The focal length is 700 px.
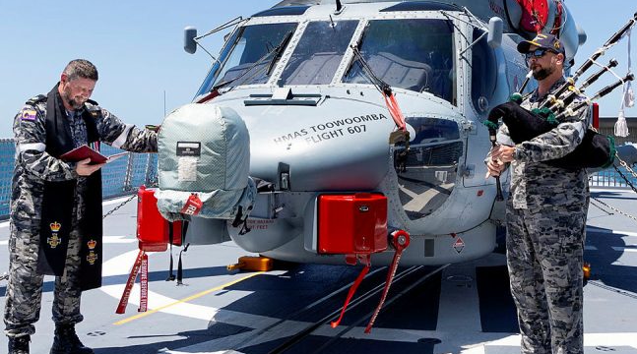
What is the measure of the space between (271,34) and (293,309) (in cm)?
239

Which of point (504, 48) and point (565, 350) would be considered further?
point (504, 48)

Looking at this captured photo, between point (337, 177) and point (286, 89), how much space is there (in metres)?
1.00

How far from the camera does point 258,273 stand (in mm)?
7390

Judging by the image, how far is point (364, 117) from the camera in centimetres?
468

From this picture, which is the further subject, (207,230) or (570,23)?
(570,23)

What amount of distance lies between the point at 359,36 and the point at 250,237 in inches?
78.8

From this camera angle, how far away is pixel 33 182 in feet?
14.6

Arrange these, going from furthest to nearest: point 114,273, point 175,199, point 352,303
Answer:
point 114,273, point 352,303, point 175,199

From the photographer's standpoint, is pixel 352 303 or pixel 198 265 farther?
pixel 198 265

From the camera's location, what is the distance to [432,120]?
16.6 ft

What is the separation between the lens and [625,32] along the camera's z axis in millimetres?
4311

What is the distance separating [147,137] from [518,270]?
8.93 ft

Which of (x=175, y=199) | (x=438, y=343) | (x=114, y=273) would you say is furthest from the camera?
(x=114, y=273)

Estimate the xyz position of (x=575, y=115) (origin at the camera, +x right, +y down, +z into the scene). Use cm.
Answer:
(143, -34, 383)

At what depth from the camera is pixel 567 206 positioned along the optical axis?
392cm

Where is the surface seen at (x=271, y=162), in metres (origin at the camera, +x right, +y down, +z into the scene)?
(-0.29, -0.09, 4.38)

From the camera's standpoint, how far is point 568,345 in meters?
3.94

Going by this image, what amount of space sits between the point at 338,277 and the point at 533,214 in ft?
11.4

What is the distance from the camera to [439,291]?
260 inches

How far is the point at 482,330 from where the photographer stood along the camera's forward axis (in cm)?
534

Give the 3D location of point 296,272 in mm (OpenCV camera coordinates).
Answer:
(-228, 1016, 7417)

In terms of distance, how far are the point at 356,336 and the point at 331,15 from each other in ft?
8.87
